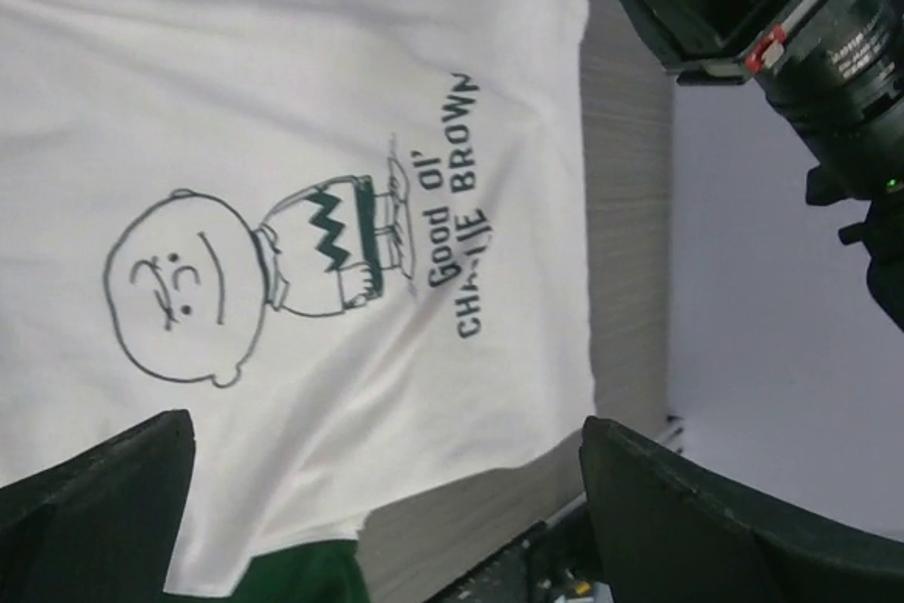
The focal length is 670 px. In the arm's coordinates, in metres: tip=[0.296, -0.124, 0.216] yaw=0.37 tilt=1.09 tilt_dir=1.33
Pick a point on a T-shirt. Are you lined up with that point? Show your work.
T-shirt: at (228, 165)
Where the gripper would land, going straight down: (35, 361)
Gap right in the image ≈ 0.096 m
Gap up in the image ≈ 0.095 m
Image right, in the arm's axes = (cos(yaw), sin(yaw)) = (cos(0.37), sin(0.37)) = (0.932, 0.362)
Image up, in the arm's axes = (-sin(yaw), cos(yaw)) = (-0.362, 0.932)
Move = gap right × image right + gap up × image up = 0.096 × (0.932, 0.362) + 0.095 × (-0.362, 0.932) = (0.055, 0.123) m
New position = tip + move = (0.296, -0.124) + (0.055, 0.123) = (0.351, -0.001) m
Length of the move = √(0.055² + 0.123²) = 0.135 m
Lined up (within 0.02 m)? 0.135 ≥ 0.02, so no
